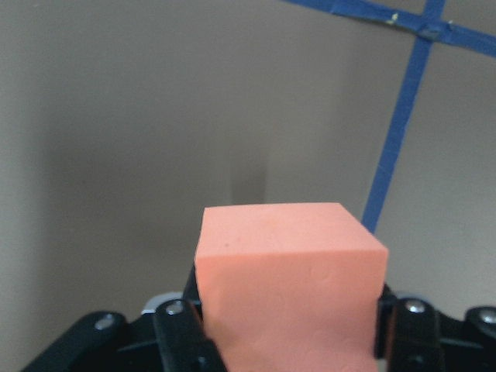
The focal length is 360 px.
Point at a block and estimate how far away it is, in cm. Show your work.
Location: (290, 274)
Edges: (198, 287), (382, 287)
Span in pixels = 382 − 198 = 184 px
True span ≈ 5.8 cm
Depth = focal length × true span / span in pixels = 360 × 5.8 / 184 = 11.3 cm
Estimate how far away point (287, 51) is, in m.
0.179
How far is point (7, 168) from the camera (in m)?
0.180
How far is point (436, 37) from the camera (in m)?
0.184
